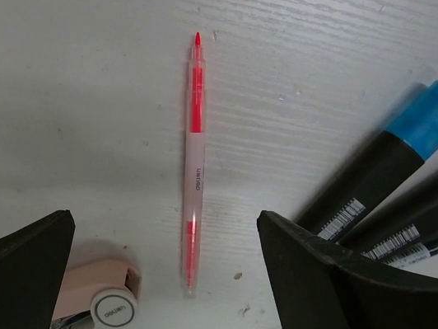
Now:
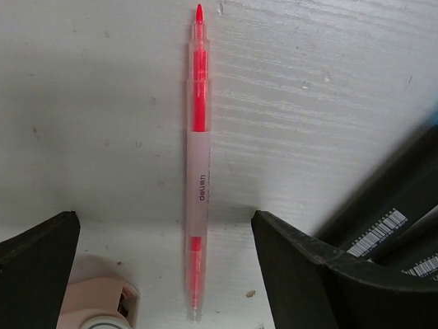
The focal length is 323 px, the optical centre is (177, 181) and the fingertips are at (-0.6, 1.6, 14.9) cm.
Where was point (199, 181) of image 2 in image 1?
[195, 173]
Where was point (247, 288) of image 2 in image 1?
[235, 270]
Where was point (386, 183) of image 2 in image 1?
[347, 178]
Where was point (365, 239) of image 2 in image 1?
[332, 224]
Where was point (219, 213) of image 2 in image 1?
[211, 202]
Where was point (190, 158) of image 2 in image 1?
[188, 155]
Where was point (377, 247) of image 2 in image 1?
[342, 231]
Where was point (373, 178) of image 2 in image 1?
[337, 174]
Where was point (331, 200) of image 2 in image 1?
[303, 192]
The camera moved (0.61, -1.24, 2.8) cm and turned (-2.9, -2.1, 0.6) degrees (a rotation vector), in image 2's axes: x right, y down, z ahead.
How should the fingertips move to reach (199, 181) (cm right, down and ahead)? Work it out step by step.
Same point in image 1: (195, 173)
Lens distortion: small
Without the rotation = (195, 173) rotated by (2.9, 2.1, -0.6) degrees = (207, 156)
Disparity in y = 156 − 181 = -25 px
Pixels from centre = 156 − 181 = -25 px
Depth = (focal length × move down − pixels from centre × move ahead) ÷ disparity = (323 × (-1.24) − (-25) × 2.8) ÷ (-25) = (-400.52 − (-70)) ÷ (-25) = -330.52 ÷ (-25) = 13.2 cm
Right of the camera = (x − centre x) × depth ÷ focal length = (199 − 177) × 13.2 ÷ 323 = 0.9 cm
Down from the camera = (y − centre y) × depth ÷ focal length = (181 − 181) × 13.2 ÷ 323 = 0.0 cm
Offset = (right, down, depth) − fingertips = (0.9, 0.0, 13.2) − (-0.6, 1.6, 14.9) = (1.5, -1.6, -1.7) cm
Would the fingertips close on that exact spot? no
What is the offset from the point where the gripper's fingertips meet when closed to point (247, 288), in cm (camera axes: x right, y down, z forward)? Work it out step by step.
Same point in image 1: (235, 270)
Lens distortion: small
Without the rotation = (235, 270) rotated by (2.9, 2.1, -0.6) degrees = (247, 253)
Disparity in y = 253 − 288 = -35 px
Pixels from centre = 253 − 181 = 72 px
Depth = (focal length × move down − pixels from centre × move ahead) ÷ disparity = (323 × (-1.24) − 72 × 2.8) ÷ (-35) = (-400.52 − 201.6) ÷ (-35) = -602.12 ÷ (-35) = 17.2 cm
Right of the camera = (x − centre x) × depth ÷ focal length = (247 − 177) × 17.2 ÷ 323 = 3.7 cm
Down from the camera = (y − centre y) × depth ÷ focal length = (288 − 181) × 17.2 ÷ 323 = 5.7 cm
Offset = (right, down, depth) − fingertips = (3.7, 5.7, 17.2) − (-0.6, 1.6, 14.9) = (4.3, 4.1, 2.3) cm
Would the fingertips close on that exact spot? no
